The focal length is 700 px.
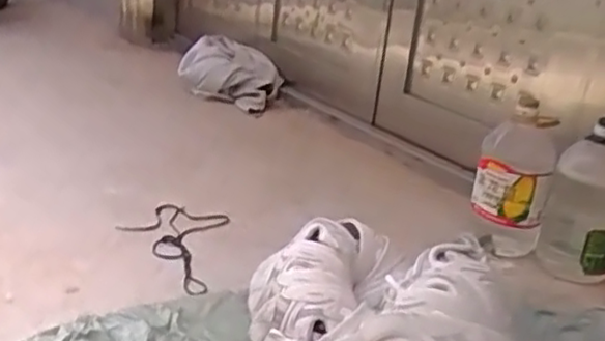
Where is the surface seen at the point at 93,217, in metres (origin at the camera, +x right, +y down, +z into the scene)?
(-0.485, 0.108, 1.629)

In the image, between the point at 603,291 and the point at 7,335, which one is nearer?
the point at 7,335

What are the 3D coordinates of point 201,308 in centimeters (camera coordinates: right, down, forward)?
(-18.4, 25.1, 128.0)

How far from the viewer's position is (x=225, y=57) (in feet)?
8.47

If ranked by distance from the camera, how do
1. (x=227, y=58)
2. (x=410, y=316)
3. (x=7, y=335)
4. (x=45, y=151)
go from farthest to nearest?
(x=227, y=58), (x=45, y=151), (x=7, y=335), (x=410, y=316)

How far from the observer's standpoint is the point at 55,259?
58.20 inches

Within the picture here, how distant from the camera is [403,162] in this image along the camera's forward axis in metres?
2.06

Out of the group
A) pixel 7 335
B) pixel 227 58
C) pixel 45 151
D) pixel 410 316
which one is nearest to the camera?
pixel 410 316

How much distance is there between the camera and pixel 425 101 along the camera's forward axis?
2.03 m

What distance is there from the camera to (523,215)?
1.53 m

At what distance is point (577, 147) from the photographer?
4.750ft

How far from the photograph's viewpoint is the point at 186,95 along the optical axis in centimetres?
258.0

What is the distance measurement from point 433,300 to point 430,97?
3.782ft

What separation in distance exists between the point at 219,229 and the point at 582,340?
807 mm

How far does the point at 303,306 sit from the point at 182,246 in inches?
19.81

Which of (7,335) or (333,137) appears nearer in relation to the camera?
(7,335)

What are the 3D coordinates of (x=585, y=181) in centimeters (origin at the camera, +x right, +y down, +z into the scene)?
(58.1, 2.3, 145.3)

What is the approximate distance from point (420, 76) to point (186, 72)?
0.92 meters

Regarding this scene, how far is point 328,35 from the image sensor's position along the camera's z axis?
271.8 centimetres

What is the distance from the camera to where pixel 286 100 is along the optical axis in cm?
241.5

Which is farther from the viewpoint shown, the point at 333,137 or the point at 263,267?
the point at 333,137

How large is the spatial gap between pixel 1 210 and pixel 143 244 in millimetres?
438

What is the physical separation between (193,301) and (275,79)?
1259 mm
